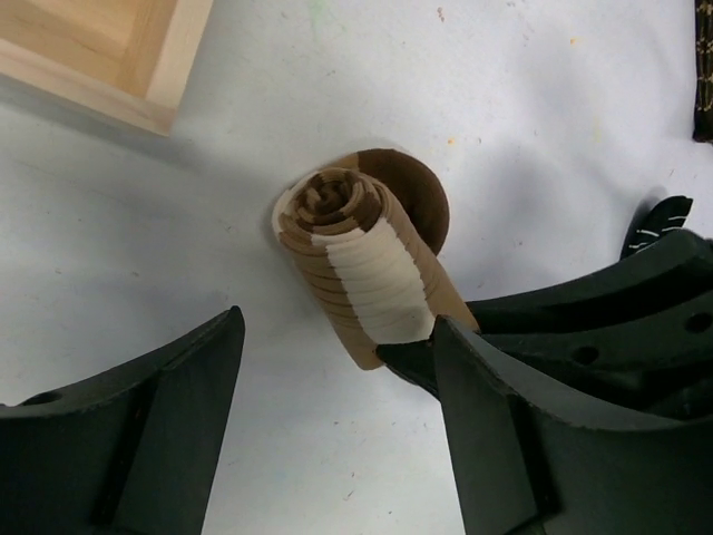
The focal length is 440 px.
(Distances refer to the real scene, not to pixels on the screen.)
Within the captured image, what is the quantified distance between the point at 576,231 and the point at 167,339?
28.2 cm

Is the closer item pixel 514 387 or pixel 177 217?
pixel 514 387

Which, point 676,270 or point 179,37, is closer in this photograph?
point 179,37

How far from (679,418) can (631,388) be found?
0.014m

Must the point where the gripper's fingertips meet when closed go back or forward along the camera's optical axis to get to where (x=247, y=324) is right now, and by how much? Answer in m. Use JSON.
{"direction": "forward", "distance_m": 0.030}

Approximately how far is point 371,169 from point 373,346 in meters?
0.072

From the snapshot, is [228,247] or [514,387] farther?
[228,247]

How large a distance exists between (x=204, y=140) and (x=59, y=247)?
0.185 ft

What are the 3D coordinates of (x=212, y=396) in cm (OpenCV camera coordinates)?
(-3.9, 3.4, 11.7)

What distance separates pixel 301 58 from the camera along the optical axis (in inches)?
6.29

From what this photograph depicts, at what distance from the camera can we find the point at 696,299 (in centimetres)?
13.1

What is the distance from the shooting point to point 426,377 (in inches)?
7.19

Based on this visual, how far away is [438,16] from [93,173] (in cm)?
15.4

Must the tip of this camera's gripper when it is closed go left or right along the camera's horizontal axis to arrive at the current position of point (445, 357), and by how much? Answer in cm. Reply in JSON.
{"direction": "right", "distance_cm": 3.3}

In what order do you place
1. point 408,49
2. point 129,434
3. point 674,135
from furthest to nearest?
1. point 674,135
2. point 408,49
3. point 129,434

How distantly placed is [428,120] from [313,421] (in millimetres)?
156

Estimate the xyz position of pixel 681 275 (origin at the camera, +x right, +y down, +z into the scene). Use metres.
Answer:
(0.112, 0.002, 0.148)

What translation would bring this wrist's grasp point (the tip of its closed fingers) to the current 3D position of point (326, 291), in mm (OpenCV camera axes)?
(-4, -10, 1)

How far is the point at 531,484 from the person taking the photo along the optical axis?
0.221 feet

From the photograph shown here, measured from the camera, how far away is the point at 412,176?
0.182m

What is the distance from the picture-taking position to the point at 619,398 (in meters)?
0.141

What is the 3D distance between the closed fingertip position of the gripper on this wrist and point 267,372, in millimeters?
60

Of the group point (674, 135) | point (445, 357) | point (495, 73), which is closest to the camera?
point (445, 357)

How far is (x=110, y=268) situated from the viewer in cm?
14.2

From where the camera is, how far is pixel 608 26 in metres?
0.265

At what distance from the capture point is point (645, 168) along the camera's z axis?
1.153 ft

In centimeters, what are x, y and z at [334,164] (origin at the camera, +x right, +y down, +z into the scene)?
(-0.8, -4.4, 18.1)
